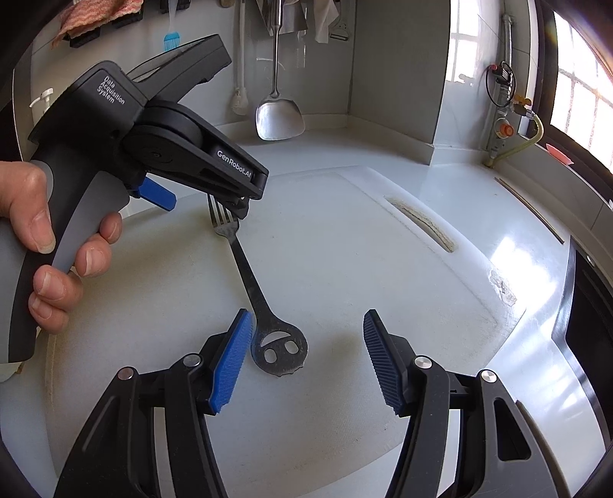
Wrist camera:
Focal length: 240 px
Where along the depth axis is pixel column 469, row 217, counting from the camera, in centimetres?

Its depth is about 24.7 cm.

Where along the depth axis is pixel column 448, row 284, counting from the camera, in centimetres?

Its depth is about 15.6 cm.

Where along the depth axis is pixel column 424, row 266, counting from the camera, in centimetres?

Its depth is about 16.8 cm.

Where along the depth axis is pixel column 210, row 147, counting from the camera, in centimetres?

Its depth is about 9.8 cm.

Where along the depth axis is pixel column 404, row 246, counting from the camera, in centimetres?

Its depth is about 18.4 cm.

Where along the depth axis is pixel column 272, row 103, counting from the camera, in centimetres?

Its depth is about 36.4 cm.

